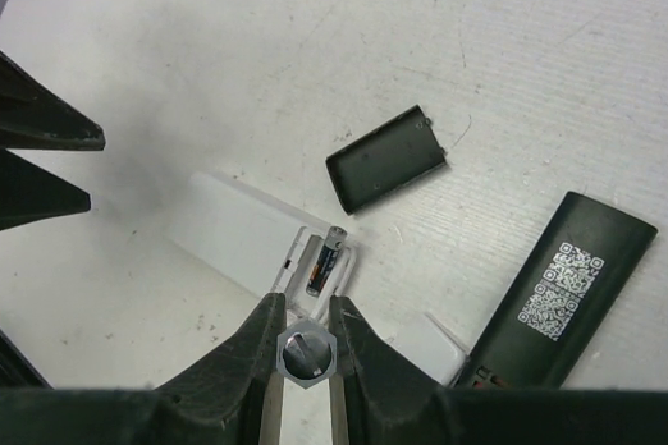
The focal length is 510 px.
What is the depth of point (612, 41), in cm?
24.1
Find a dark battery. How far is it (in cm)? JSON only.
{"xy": [321, 260], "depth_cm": 27.7}
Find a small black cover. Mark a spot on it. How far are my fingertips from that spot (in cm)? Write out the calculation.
Where the fingertips would meet: pixel (306, 308), depth ≈ 14.9 cm
Small black cover: pixel (385, 157), depth ≈ 28.3 cm
Ahead = object depth − fingertip depth = 28.3 − 14.9 = 13.4 cm
Right of the fingertips ≈ 4.2 cm
Down from the fingertips ≈ -6.8 cm
Total distance = √(ahead² + right² + down²) = √(13.4² + 4.2² + (-6.8)²) = 15.6 cm
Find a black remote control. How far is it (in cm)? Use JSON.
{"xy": [562, 288], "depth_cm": 21.8}
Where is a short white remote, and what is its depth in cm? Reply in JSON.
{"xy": [239, 232], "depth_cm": 30.8}
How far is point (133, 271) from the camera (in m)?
0.372
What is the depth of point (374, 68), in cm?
30.3
